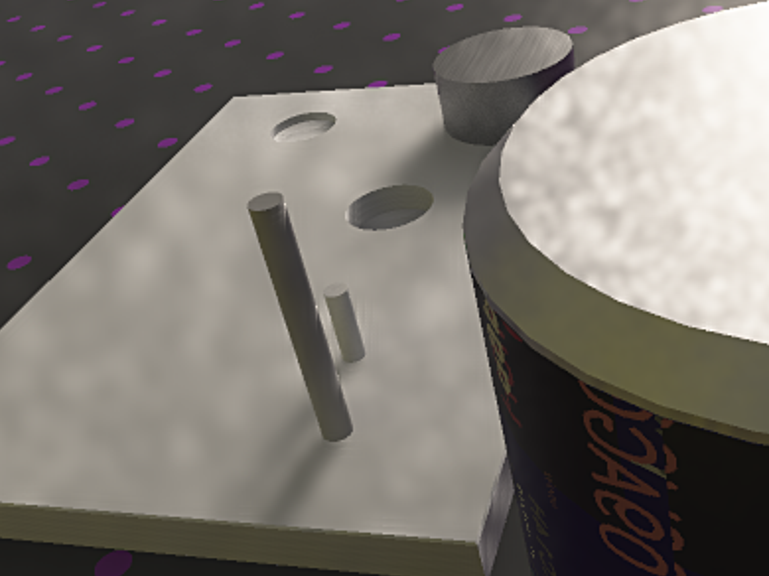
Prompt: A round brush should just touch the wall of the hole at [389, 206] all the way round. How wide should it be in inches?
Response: 1.0

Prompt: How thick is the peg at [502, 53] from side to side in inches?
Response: 1.8

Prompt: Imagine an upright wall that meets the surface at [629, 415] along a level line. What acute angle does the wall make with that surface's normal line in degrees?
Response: 89

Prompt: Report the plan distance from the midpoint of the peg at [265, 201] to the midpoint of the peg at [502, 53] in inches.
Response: 6.2

